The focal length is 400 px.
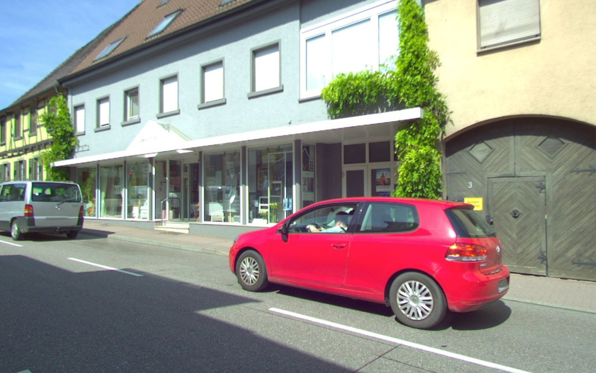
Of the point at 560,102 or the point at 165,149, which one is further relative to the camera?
the point at 165,149

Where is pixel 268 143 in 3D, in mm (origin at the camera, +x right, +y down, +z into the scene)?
(-873, -1222, 11792)

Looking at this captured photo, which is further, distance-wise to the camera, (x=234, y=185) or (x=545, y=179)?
(x=234, y=185)

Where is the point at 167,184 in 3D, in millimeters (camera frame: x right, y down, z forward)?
(-5141, -83, 15543)

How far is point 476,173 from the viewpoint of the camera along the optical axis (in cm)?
856

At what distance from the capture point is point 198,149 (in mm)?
12243

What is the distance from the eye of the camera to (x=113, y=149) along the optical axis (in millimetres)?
16786

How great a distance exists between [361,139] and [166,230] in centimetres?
789

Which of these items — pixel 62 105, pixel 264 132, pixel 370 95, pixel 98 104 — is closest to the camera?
pixel 370 95

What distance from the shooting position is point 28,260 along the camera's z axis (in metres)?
8.32

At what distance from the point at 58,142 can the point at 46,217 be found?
925 cm

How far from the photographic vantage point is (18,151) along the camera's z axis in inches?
923

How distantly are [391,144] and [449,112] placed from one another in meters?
2.60

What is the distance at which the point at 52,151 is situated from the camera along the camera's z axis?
67.6 feet

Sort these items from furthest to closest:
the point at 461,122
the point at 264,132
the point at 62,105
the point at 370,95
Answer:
the point at 62,105, the point at 264,132, the point at 370,95, the point at 461,122

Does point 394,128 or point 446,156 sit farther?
point 394,128

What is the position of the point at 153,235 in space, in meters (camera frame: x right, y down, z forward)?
(-5.26, 1.72, 14.33)

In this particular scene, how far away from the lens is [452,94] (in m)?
8.44

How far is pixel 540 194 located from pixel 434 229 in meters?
4.41

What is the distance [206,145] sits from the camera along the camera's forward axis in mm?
11959

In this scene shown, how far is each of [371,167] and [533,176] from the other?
4.27 metres

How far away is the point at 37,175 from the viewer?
22.3 m

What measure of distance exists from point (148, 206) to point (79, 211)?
3238mm
